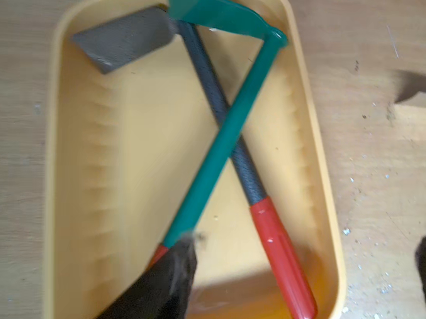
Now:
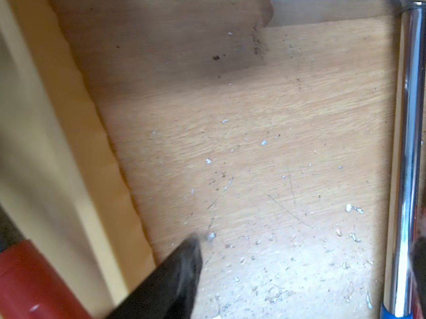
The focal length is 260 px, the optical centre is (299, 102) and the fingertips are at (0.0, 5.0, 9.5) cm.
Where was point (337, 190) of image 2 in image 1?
out of view
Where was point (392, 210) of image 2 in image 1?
out of view
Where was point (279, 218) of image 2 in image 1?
[391, 231]
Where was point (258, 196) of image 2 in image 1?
[380, 211]
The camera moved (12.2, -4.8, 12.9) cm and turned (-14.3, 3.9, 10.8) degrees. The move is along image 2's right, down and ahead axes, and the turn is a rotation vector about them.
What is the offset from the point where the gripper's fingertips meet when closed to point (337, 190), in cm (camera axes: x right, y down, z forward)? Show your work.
Same point in image 1: out of view, so can't triangulate
Depth ≈ 22.2 cm
Right of the camera ≈ 3.2 cm
Down from the camera ≈ 7.0 cm
From the fingertips = (right, down, depth) - fingertips = (3.2, 7.0, 22.2) - (0.0, 5.0, 9.5) = (3.2, 2.0, 12.7) cm
Would closing now pinch that exact spot? no
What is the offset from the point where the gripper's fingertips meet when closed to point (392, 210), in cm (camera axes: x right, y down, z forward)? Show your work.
Same point in image 1: out of view, so can't triangulate
Depth ≈ 21.2 cm
Right of the camera ≈ 7.5 cm
Down from the camera ≈ 8.2 cm
From the fingertips = (right, down, depth) - fingertips = (7.5, 8.2, 21.2) - (0.0, 5.0, 9.5) = (7.5, 3.2, 11.7) cm
Would closing now pinch that exact spot? no
